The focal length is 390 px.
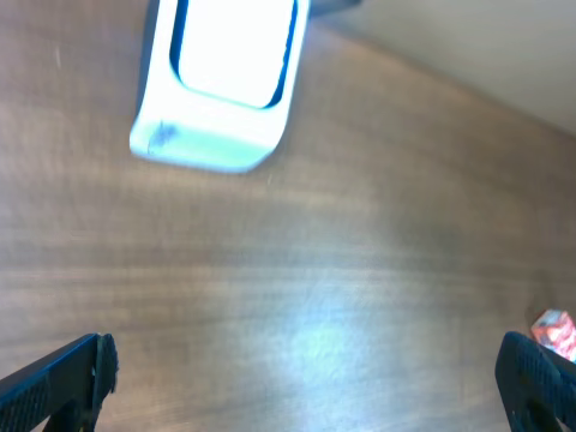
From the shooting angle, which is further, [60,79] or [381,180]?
[381,180]

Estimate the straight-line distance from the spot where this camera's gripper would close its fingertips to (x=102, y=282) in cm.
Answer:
18.7

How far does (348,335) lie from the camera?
33.8 centimetres

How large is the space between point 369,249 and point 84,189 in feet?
0.787

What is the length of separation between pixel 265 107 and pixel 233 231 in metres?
0.096

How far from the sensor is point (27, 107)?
0.233 meters

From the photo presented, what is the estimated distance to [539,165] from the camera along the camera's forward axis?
58.1cm

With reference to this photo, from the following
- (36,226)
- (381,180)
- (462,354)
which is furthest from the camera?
(462,354)

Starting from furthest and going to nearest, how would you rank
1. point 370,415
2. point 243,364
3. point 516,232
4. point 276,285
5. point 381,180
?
point 516,232
point 381,180
point 370,415
point 276,285
point 243,364

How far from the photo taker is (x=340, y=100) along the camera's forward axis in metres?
0.370

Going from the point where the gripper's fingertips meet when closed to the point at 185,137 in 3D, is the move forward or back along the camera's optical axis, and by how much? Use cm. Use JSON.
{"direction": "forward", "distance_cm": 14.4}

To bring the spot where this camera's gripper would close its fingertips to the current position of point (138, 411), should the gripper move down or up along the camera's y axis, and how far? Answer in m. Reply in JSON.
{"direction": "down", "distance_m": 0.087}

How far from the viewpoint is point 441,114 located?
457 millimetres

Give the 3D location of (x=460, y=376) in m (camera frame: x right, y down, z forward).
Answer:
(0.187, 0.174, 0.412)

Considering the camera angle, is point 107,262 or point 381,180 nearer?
point 107,262

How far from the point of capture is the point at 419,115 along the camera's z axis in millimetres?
435

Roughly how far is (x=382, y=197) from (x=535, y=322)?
0.316m

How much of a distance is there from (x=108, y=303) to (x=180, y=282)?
45mm

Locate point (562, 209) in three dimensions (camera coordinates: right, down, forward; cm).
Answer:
(44.4, -1.1, 60.6)

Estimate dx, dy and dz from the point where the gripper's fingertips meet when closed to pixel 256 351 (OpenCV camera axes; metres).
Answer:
(-0.026, 0.066, 0.195)

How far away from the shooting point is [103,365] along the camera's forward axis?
96mm

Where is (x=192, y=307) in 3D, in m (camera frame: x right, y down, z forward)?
(-0.065, 0.063, 0.269)

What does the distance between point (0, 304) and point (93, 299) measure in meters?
0.044

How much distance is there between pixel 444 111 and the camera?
463 mm

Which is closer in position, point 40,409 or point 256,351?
point 40,409

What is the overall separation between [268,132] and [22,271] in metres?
0.162

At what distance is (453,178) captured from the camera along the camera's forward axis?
1.488 feet
